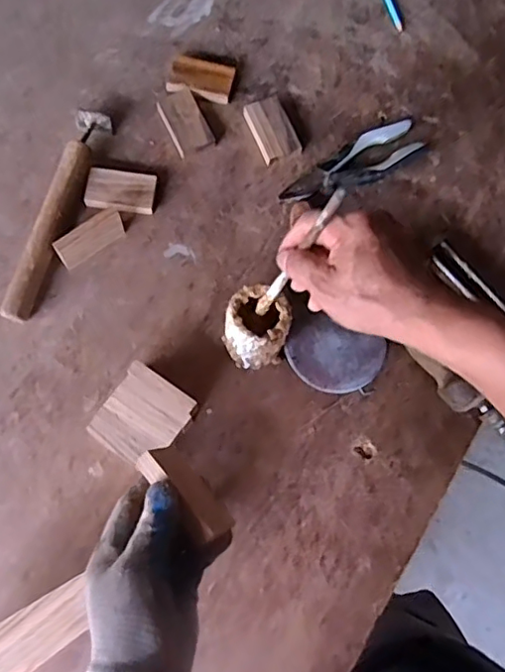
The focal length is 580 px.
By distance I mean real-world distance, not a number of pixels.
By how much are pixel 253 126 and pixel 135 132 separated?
5.84 inches

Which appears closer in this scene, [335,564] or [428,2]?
[335,564]

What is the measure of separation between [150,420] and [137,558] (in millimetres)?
225

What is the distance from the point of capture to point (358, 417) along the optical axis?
65.0 cm

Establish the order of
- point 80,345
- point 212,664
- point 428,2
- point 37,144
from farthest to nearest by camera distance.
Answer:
point 428,2
point 37,144
point 80,345
point 212,664

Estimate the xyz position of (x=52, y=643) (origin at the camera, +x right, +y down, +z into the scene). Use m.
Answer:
(-0.184, 0.284, 0.508)

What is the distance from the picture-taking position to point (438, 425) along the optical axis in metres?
0.648

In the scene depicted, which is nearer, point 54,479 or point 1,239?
point 54,479

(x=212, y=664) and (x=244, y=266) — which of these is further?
(x=244, y=266)

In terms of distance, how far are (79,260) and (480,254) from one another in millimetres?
476

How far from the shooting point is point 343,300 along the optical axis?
1.436 feet

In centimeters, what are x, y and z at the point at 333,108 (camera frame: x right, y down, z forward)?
(10.3, -29.1, 76.6)

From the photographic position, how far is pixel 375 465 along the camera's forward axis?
634mm

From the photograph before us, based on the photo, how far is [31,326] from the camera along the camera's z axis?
2.136 feet

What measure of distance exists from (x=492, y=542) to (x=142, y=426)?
3.424 ft

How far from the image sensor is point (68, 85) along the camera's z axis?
0.746 meters

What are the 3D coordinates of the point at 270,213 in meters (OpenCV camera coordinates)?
(0.021, -0.149, 0.719)

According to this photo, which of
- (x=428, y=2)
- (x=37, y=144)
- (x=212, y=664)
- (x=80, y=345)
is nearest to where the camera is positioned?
(x=212, y=664)

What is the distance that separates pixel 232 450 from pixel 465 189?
439mm

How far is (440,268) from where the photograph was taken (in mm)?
687

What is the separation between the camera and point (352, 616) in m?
0.585

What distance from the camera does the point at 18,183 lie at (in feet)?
2.312

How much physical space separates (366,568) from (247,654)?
15.1 centimetres
